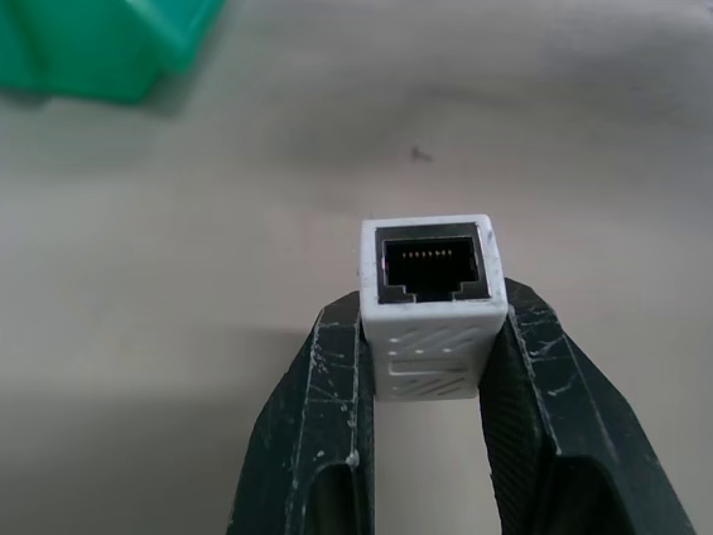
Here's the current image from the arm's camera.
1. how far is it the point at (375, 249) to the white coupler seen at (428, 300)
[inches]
0.5 in
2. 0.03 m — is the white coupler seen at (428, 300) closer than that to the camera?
no
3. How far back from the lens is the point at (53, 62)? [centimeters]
16.6 cm
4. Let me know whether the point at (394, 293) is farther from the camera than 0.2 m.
no
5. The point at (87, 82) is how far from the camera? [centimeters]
17.0 cm
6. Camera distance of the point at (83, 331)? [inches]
4.7 in
